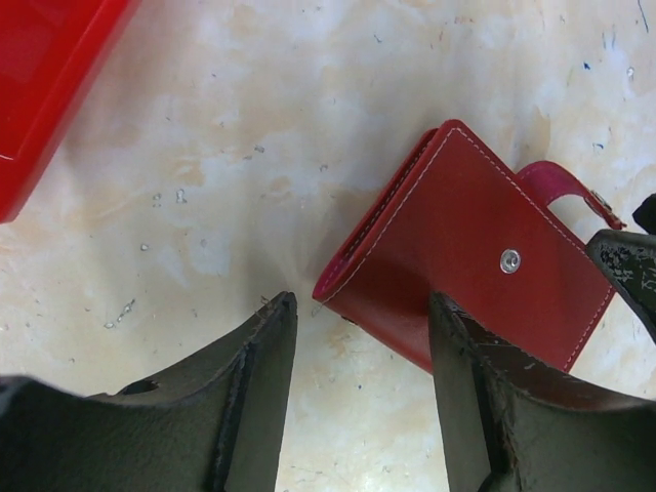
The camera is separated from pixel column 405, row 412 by 176 mm.
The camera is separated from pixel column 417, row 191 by 142 mm.
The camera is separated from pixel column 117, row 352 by 142 mm.
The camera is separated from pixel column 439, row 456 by 185 mm.
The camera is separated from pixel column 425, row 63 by 156 mm.
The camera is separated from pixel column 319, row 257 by 156 mm.
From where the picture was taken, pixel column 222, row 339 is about 103 mm away.
